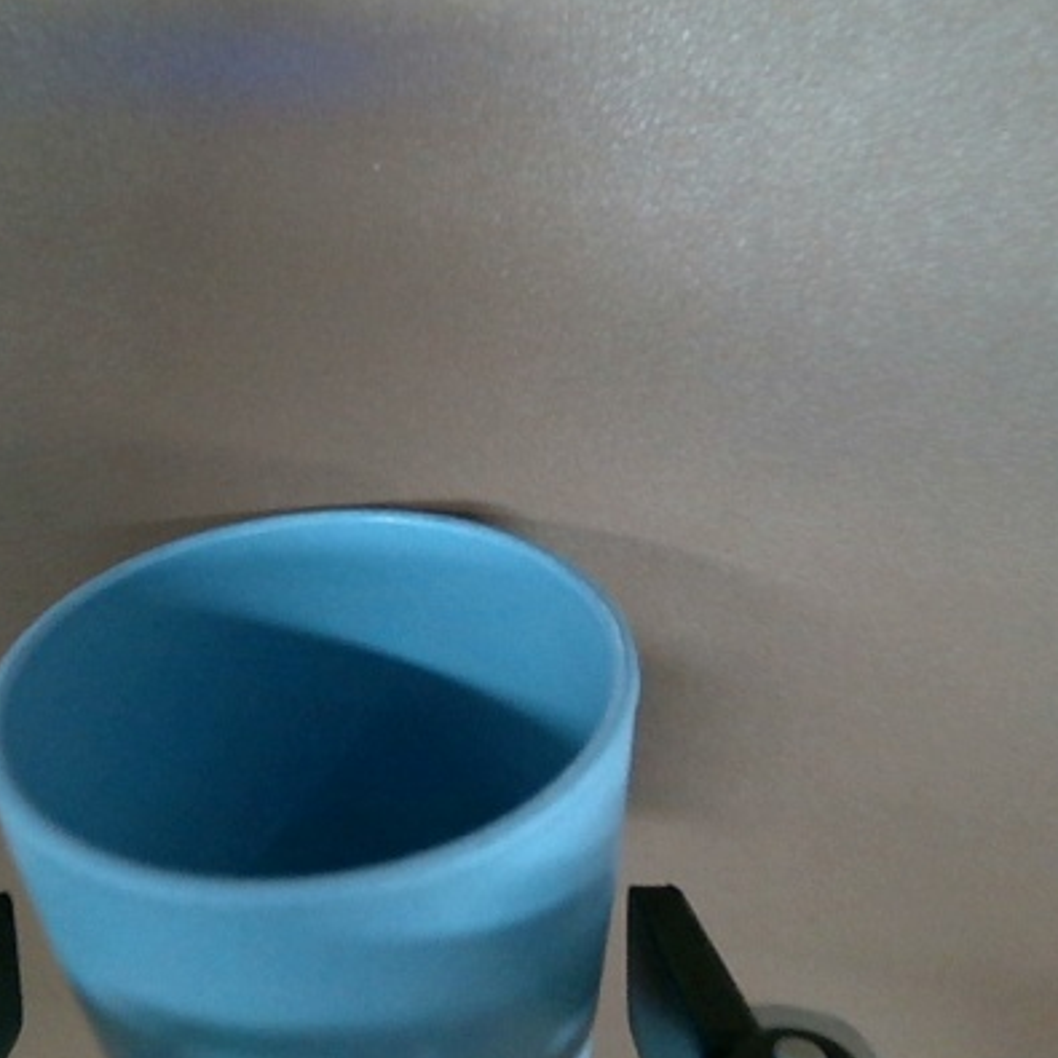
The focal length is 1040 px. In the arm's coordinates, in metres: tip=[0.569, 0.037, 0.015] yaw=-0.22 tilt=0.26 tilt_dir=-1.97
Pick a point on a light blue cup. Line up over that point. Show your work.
Light blue cup: pixel (306, 759)
Where the gripper would land: (331, 851)
Error right in the picture: about -0.003 m
Error up in the picture: about 0.019 m
Picture right, in the arm's axes = (cos(yaw), sin(yaw)) = (cos(-0.22), sin(-0.22)) = (0.976, -0.218)
Picture up, in the arm's axes = (-sin(yaw), cos(yaw)) = (0.218, 0.976)
Move = error right * picture right + error up * picture up = -0.003 * (0.976, -0.218) + 0.019 * (0.218, 0.976) = (0.001, 0.019) m
New position = tip + move = (0.569, 0.037) + (0.001, 0.019) = (0.570, 0.056) m
Length of the move = sqrt(0.001^2 + 0.019^2) = 0.019 m
Lined up before the move (within 0.02 m)? 0.019 < 0.02, so yes
